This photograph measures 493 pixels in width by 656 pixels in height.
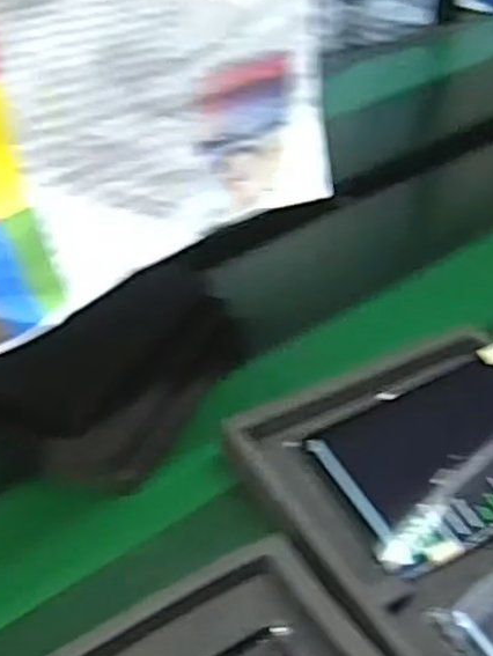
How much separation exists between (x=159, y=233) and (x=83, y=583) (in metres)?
0.302

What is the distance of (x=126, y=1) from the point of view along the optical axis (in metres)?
0.423

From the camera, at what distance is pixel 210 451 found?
2.342ft

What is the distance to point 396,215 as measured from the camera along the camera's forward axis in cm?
179.2

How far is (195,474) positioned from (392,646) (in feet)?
0.832

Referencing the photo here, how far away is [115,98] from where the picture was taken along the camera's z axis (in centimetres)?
44.7

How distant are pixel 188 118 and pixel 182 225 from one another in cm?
6.3

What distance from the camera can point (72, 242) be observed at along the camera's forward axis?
470mm

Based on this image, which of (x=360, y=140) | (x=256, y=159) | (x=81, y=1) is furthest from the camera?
(x=360, y=140)

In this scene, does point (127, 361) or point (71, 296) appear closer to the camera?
point (71, 296)

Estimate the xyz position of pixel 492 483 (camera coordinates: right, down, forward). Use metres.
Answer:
(0.209, 0.131, 0.637)

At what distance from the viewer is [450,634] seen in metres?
0.532

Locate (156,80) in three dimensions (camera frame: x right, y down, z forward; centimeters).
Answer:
(-4.5, -12.6, 45.5)

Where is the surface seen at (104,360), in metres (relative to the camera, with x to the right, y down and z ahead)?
(-0.134, 0.036, 0.777)

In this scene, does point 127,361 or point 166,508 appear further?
point 127,361

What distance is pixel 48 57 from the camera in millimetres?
417

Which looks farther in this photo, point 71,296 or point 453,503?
point 453,503

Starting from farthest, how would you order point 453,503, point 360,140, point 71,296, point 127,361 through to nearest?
point 360,140, point 127,361, point 453,503, point 71,296

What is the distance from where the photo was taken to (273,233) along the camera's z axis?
1070 millimetres

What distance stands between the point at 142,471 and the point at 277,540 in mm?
176

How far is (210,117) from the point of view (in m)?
0.495

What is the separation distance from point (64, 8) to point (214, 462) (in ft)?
1.301

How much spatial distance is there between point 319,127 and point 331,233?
56.8 cm
